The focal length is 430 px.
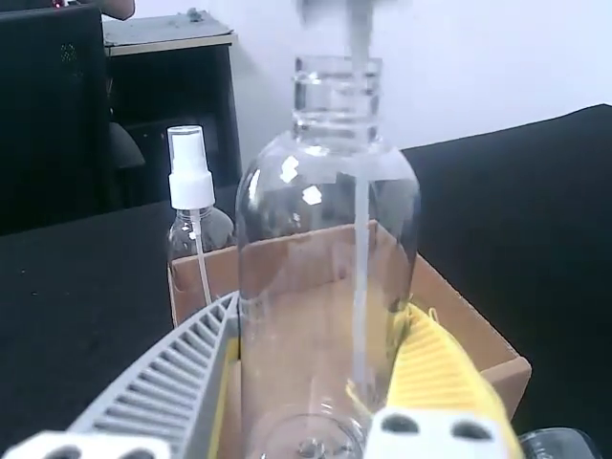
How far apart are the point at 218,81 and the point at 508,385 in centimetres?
157.1

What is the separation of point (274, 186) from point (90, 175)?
670mm

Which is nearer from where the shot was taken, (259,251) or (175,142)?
(259,251)

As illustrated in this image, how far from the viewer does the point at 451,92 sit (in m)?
0.929

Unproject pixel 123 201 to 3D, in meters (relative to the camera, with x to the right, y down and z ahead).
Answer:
(-0.308, -0.041, 0.787)

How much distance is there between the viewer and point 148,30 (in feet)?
5.159

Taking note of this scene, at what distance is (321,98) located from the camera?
0.288 ft

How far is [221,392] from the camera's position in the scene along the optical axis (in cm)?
10.0

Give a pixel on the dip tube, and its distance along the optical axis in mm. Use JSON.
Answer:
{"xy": [360, 240], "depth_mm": 88}

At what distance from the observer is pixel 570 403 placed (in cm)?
25.6

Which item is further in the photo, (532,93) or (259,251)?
(532,93)

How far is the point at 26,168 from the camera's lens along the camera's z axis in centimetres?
62.5

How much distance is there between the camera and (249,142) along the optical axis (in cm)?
181.8

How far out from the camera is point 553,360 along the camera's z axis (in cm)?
28.2

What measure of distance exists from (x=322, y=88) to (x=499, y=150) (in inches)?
21.61

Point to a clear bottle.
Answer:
(329, 248)

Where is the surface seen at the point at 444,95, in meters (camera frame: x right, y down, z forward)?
(0.326, -0.280, 0.948)

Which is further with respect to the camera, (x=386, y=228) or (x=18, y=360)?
(x=18, y=360)

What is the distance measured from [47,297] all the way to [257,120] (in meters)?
1.493
